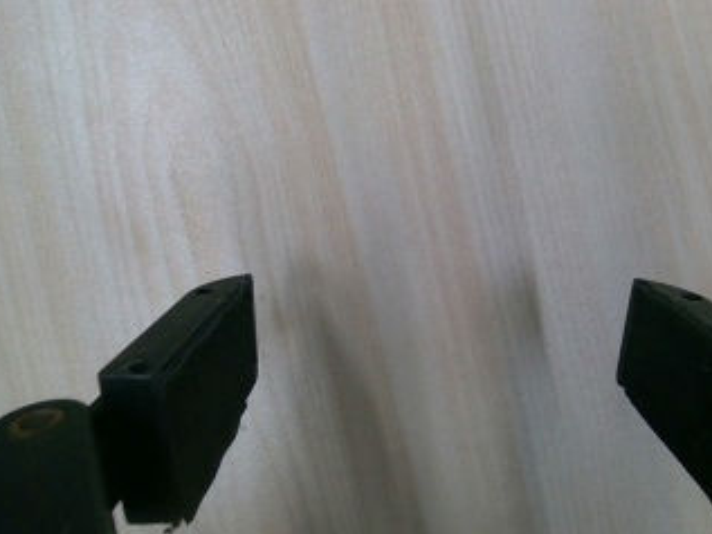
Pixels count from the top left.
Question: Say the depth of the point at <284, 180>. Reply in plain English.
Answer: The estimated depth of the point at <284, 180> from the camera is 12.3 cm.

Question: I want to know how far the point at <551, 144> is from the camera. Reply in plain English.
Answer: From the lens, the point at <551, 144> is about 12.2 cm away.

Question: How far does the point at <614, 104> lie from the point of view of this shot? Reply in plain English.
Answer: Measured from the camera, the point at <614, 104> is 12.1 cm away.

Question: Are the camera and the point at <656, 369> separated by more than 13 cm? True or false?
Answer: False.

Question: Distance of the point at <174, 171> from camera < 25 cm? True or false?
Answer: True.

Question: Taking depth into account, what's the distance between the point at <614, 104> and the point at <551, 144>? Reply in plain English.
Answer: The Euclidean distance from the point at <614, 104> to the point at <551, 144> measures 2.0 cm.

